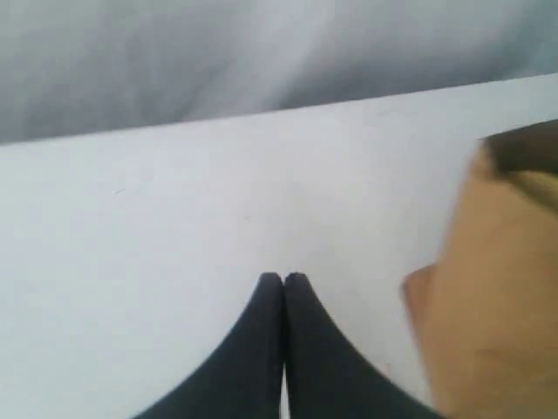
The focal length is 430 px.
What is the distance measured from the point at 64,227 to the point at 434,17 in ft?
1.67

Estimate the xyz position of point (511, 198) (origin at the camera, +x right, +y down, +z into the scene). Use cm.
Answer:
(12.7, 0.5, 23.5)

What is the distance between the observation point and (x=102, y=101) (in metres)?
0.52

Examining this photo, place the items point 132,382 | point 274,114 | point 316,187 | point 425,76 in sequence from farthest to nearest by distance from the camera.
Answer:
point 425,76
point 274,114
point 316,187
point 132,382

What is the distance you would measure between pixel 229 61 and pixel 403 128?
24.5 centimetres

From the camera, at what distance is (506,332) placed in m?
0.26

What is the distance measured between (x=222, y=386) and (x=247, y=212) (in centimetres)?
39.8

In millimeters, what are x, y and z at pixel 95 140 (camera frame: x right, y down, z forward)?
(-200, -54, 474)

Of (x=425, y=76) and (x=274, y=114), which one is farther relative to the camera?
(x=425, y=76)

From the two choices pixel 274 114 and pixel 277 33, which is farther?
pixel 274 114

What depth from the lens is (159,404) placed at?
6.2cm

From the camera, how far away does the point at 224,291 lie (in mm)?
415

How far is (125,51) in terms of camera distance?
466 mm

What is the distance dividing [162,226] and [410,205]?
0.935 ft

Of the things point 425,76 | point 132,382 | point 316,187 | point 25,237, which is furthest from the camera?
point 425,76

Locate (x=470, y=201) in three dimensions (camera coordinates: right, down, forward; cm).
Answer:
(11.9, 0.7, 26.8)

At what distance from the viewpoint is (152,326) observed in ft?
1.27

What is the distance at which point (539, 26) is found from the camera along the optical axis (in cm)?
65.7

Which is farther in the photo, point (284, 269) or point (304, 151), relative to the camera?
point (304, 151)

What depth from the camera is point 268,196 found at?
0.48 metres

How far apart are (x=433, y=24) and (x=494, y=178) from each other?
400 millimetres

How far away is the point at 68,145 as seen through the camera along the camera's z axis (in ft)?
1.52

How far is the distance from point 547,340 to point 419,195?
0.29 m
